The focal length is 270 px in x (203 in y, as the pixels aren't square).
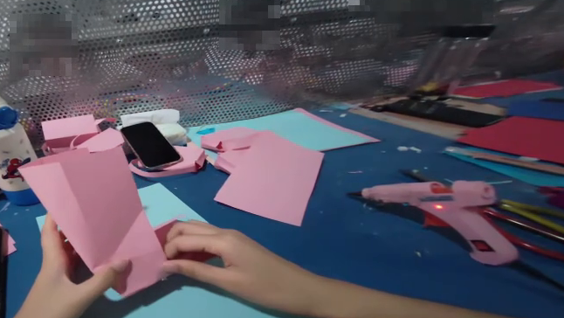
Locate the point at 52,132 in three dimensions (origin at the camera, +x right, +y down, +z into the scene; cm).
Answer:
(-38.8, -7.6, 39.7)

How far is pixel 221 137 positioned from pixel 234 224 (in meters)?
0.228

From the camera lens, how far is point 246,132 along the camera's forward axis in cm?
55.6

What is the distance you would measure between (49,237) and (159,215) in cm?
16.5

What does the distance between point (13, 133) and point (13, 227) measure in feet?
0.615

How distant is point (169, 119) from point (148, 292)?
431mm

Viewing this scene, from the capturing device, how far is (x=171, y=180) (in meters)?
0.441

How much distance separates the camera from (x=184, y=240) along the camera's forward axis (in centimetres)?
23.6

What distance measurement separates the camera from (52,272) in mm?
174

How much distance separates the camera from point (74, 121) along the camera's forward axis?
1.403ft

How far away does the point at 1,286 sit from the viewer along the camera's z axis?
0.183 m

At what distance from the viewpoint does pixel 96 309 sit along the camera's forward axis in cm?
20.9

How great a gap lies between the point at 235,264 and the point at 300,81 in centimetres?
83.1

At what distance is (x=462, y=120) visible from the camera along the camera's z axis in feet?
2.994

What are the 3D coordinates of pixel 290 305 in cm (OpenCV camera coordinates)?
(0.8, 14.7, 23.6)

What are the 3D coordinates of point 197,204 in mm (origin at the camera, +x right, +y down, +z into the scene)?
(-102, 86, 395)

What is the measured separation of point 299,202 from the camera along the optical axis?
17.63 inches
